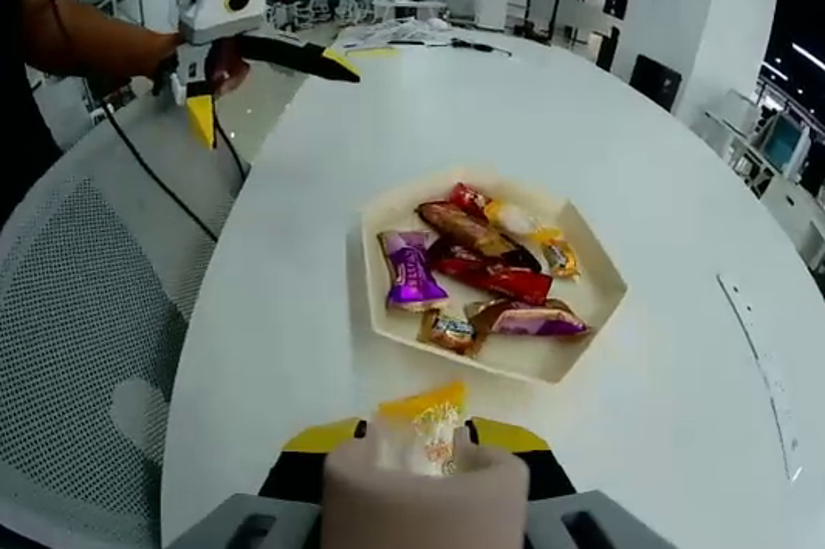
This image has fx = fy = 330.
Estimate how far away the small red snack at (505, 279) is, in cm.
25.1
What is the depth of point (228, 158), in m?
0.326
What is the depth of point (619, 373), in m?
0.212
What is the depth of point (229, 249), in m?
0.264
